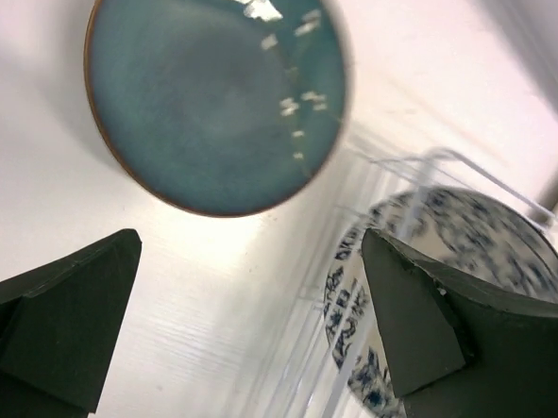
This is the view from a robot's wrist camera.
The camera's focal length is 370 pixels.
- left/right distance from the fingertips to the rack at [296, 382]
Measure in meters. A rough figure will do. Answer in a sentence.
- The arm's lateral step to align the jaws with the rack at [296, 382] is 0.05 meters right.
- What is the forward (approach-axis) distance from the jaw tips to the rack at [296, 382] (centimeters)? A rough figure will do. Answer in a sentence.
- The approach-axis offset between the TCP and the rack at [296, 382] is 2 centimeters.
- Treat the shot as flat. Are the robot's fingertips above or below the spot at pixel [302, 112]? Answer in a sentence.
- The robot's fingertips appear below the spot at pixel [302, 112] in the shot.
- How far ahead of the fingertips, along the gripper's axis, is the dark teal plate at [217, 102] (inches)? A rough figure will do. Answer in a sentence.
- To be level with the dark teal plate at [217, 102], the gripper must still advance 6 inches.
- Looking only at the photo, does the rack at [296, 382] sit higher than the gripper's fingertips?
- No.
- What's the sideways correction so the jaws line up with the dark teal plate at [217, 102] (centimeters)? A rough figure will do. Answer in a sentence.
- In the left-right direction, the dark teal plate at [217, 102] is displaced from the claw by 3 centimeters left.
